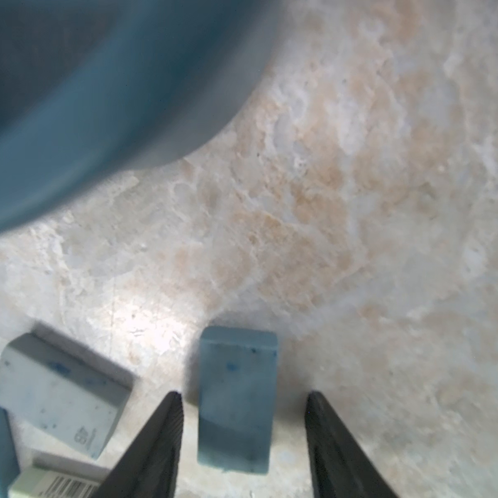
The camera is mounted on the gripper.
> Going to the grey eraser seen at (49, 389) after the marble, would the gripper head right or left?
Left
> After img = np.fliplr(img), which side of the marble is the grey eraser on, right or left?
Right
